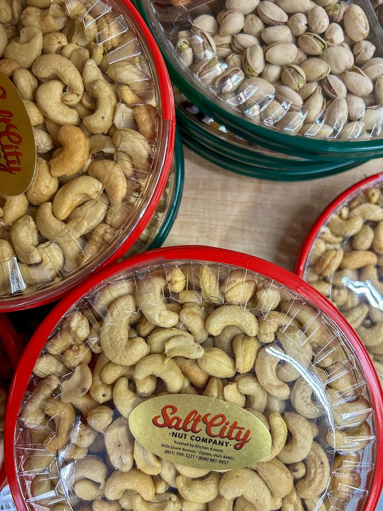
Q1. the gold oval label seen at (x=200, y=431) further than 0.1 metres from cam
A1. yes

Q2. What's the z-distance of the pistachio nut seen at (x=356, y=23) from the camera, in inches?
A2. 11.4

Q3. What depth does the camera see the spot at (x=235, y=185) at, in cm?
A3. 35.9

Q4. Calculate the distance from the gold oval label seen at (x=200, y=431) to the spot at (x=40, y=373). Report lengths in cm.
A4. 8.0

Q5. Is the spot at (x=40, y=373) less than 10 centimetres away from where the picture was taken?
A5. no

